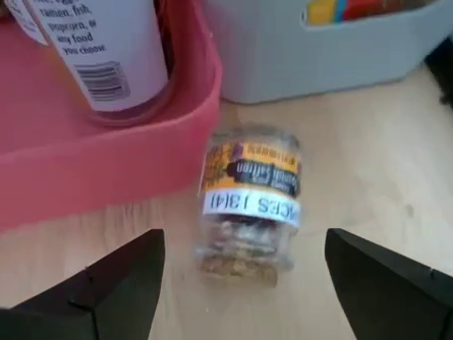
Operator: Because of the white bottle at (x=104, y=51), which side of the frame is the risky lane, left or right?
Robot: Left.
Operator: If the white bottle at (x=104, y=51) switched sides relative to the gripper, would it end up on the camera's right?
Robot: Yes.
